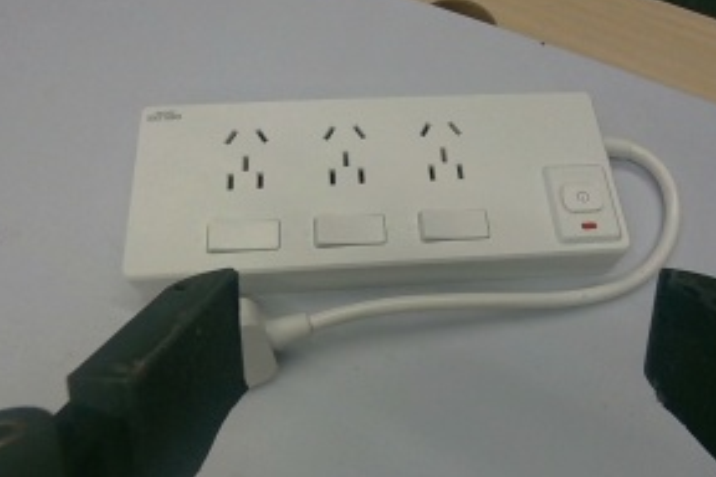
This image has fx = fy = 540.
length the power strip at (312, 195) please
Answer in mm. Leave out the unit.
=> 208
